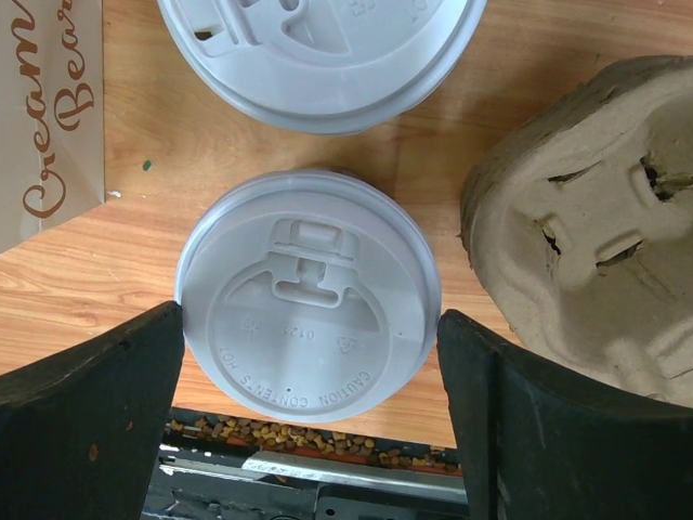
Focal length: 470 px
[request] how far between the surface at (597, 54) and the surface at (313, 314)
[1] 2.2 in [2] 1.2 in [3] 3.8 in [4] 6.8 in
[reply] 4
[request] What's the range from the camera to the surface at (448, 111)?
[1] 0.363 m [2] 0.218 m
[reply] 2
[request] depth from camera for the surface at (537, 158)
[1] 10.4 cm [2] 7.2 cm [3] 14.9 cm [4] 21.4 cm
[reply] 3
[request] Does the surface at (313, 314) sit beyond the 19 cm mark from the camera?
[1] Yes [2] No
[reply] 2
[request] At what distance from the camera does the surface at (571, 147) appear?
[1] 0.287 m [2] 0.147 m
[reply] 2
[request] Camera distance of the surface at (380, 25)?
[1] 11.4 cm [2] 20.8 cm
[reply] 1
